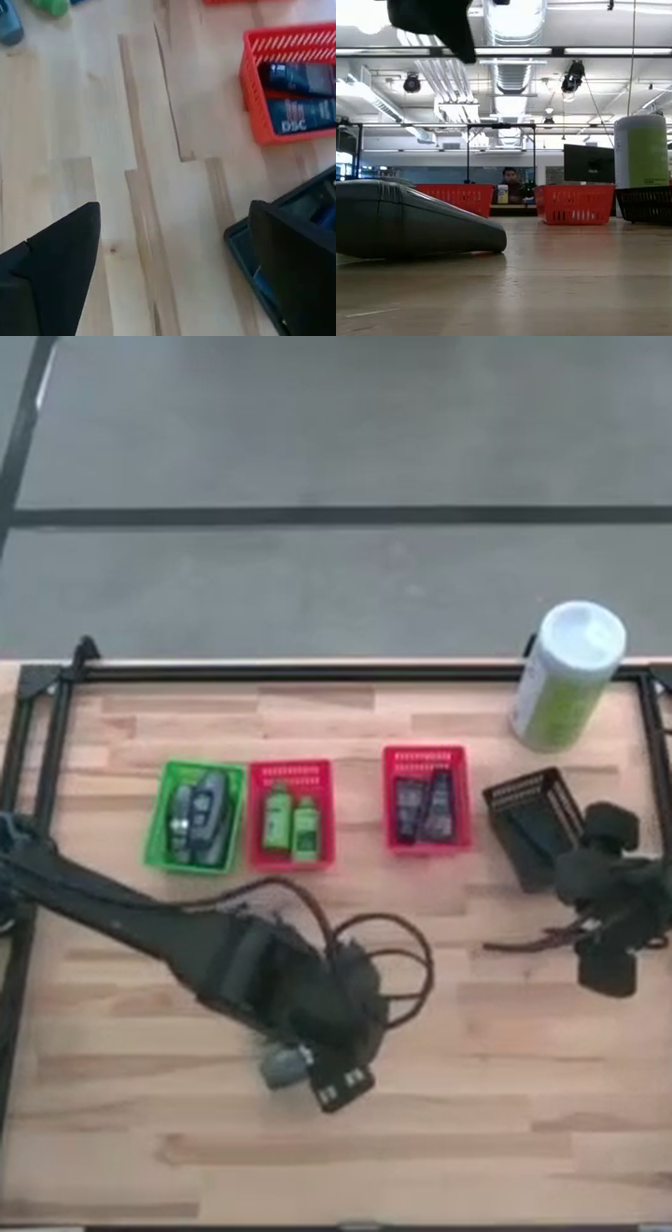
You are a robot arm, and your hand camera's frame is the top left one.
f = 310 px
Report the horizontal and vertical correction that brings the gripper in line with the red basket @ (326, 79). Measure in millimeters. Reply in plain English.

Move the gripper 180 mm right and 29 mm up.

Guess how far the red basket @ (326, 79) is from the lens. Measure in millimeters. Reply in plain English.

About 331 mm.

